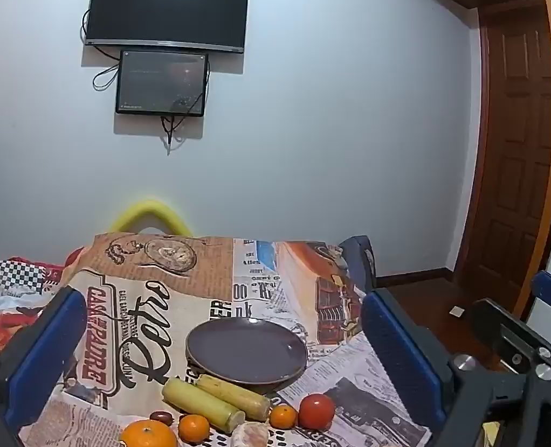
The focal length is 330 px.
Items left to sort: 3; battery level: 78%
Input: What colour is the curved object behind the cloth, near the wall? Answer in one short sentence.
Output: The curved object is yellow.
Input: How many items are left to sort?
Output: 3 items
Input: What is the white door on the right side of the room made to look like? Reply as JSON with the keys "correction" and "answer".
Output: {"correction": "The door is brown, not white.", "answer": "It looks like panelled wood."}
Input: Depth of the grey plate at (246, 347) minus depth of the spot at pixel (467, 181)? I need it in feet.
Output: -5.2
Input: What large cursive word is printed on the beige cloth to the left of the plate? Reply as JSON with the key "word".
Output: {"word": "Retro"}
